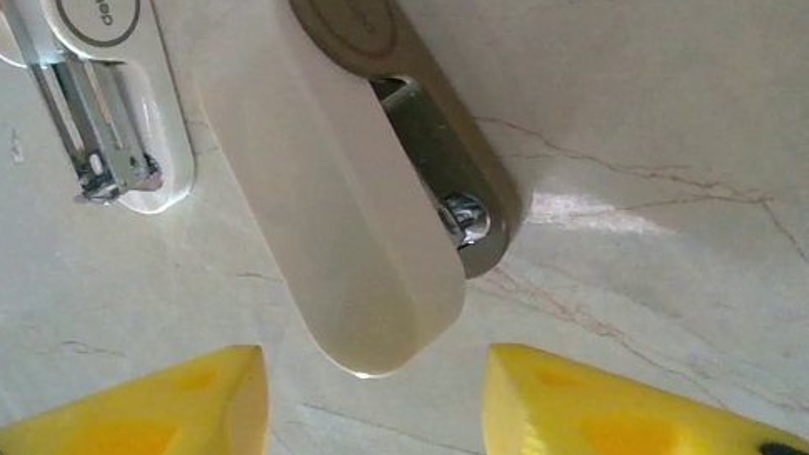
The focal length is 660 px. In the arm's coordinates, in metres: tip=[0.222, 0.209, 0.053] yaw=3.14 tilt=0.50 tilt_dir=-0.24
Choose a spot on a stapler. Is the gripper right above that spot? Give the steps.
Stapler: at (381, 197)
Spot straight below the gripper: (377, 370)
Gap right in the image ≈ -0.002 m
Gap up in the image ≈ 0.024 m
Image right, in the arm's axes = (cos(yaw), sin(yaw)) = (cos(3.14), sin(3.14)) = (-1.000, 0.002)
Image up, in the arm's axes = (-sin(yaw), cos(yaw)) = (-0.002, -1.000)
Move = gap right * image right + gap up * image up = -0.002 * (-1.000, 0.002) + 0.024 * (-0.002, -1.000) = (0.002, -0.024) m
Target = tip + move = (0.222, 0.209) + (0.002, -0.024) = (0.224, 0.185) m
Length of the move = sqrt(0.002^2 + (-0.024)^2) = 0.024 m
Lined up (within 0.02 m)? 0.024 >= 0.02, so no
